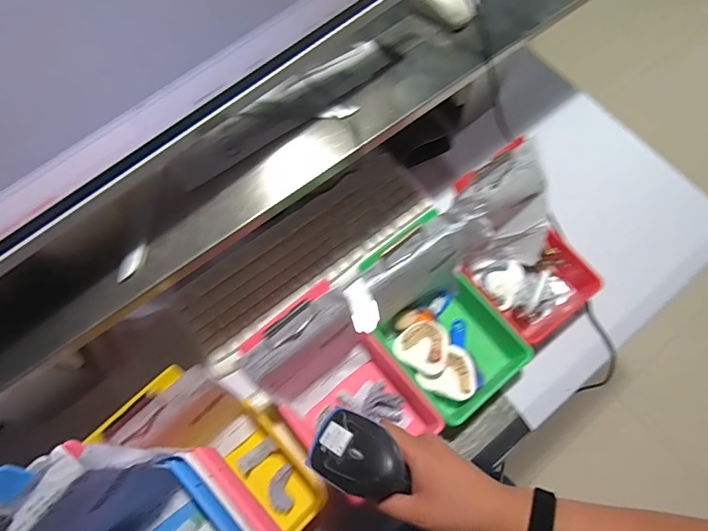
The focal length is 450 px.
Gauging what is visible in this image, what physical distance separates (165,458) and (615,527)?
398mm

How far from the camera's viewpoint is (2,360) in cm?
48.3

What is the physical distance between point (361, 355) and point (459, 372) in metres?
0.142

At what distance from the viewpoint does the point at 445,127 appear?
0.799 metres

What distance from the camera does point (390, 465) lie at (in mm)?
399

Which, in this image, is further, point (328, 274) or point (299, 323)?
point (328, 274)

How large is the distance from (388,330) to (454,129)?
39.1cm

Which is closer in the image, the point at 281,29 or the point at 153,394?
the point at 281,29

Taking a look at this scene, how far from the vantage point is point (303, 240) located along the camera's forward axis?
713 millimetres

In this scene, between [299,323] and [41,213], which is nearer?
[41,213]

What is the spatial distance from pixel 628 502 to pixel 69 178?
1.690 m

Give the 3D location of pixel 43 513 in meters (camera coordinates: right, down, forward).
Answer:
(-0.215, 0.173, 0.322)

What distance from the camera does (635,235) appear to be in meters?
0.843

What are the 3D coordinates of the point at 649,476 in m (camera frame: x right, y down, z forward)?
(0.907, 0.647, 1.337)

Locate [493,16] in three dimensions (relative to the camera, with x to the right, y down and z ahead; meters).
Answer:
(0.181, -0.321, 0.573)

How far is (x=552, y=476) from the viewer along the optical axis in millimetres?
1420

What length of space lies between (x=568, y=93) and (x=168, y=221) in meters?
0.764

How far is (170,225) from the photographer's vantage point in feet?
1.609

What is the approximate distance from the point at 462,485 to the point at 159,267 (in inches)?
14.44

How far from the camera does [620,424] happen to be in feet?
4.461

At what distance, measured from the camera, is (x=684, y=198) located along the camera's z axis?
750 mm

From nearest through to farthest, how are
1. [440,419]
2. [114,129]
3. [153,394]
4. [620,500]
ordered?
[114,129] < [153,394] < [440,419] < [620,500]

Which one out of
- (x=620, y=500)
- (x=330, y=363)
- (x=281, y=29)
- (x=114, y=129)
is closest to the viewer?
(x=114, y=129)
